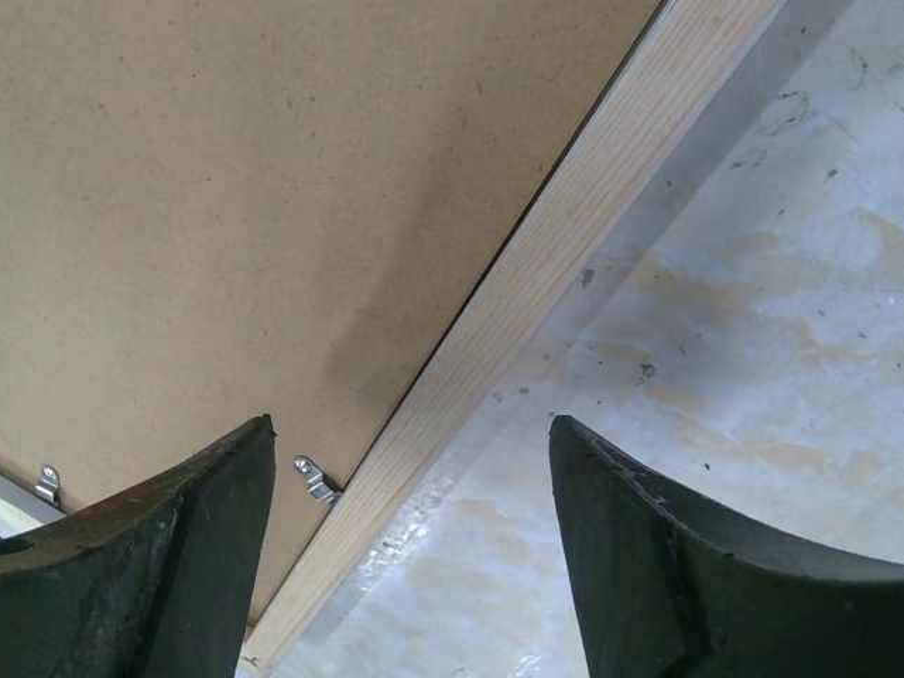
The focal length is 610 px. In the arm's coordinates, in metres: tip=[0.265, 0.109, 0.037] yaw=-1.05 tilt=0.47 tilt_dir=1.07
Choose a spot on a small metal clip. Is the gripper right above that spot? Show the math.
Small metal clip: at (47, 488)
Where the gripper would land: (423, 403)
Error right in the image ≈ -0.149 m
Error up in the image ≈ -0.068 m
Image right, in the arm's axes = (cos(yaw), sin(yaw)) = (cos(-1.05), sin(-1.05)) = (0.498, -0.867)
Image up, in the arm's axes = (-sin(yaw), cos(yaw)) = (0.867, 0.498)
Move = error right × image right + error up × image up = -0.149 × (0.498, -0.867) + (-0.068) × (0.867, 0.498) = (-0.133, 0.095) m
New position = tip + move = (0.265, 0.109) + (-0.133, 0.095) = (0.132, 0.204) m
Length of the move = √((-0.133)² + 0.095²) = 0.163 m
Lined up (within 0.02 m)? 0.163 ≥ 0.02, so no
